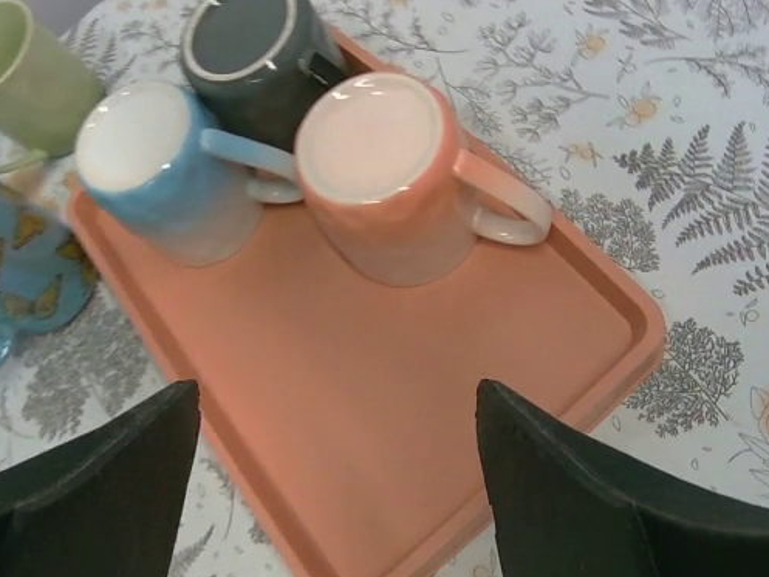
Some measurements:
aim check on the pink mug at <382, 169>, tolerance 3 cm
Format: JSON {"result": false}
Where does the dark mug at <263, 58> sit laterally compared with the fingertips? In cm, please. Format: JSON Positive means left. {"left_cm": 4.1}
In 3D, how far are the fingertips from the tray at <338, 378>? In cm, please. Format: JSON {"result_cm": 20.4}
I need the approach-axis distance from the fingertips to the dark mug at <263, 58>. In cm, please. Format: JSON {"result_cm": 23.4}
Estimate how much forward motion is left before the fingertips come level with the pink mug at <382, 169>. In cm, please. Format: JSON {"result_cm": 15.0}
